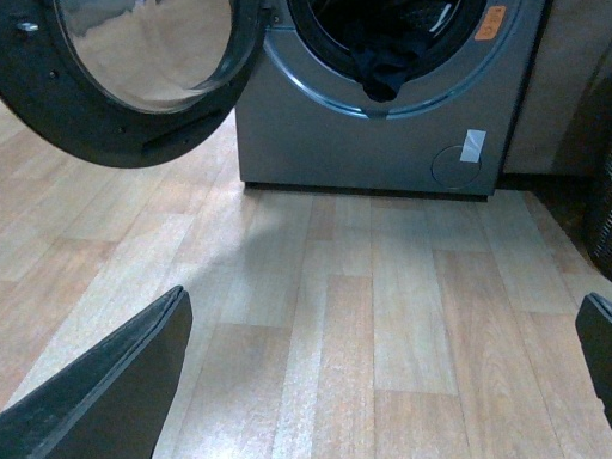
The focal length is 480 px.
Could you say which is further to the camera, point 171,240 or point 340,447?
point 171,240

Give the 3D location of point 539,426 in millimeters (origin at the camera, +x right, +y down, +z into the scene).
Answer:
(335, 282, 666)

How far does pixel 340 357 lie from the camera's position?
2.533ft

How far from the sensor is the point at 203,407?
69.2 cm

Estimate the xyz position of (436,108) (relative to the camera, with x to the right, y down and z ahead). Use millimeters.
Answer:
(282, -261, 1004)

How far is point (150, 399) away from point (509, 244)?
1070 mm

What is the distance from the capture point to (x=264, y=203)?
45.36 inches

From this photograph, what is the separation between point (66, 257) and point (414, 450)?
73.7 centimetres

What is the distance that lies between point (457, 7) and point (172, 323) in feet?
3.220

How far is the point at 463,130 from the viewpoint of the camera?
1032 millimetres

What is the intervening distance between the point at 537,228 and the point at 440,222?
0.232 meters

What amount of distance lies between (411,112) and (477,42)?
192mm

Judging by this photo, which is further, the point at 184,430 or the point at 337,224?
the point at 337,224

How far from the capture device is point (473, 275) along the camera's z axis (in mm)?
946

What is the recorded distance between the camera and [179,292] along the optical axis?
99 millimetres

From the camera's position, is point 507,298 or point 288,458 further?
point 507,298

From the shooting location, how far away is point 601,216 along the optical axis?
3.118ft

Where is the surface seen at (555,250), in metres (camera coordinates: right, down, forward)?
(0.556, 0.047, 1.030)

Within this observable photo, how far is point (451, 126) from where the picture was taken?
40.44 inches

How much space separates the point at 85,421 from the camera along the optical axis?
0.069 m

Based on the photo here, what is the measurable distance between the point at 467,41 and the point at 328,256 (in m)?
0.515
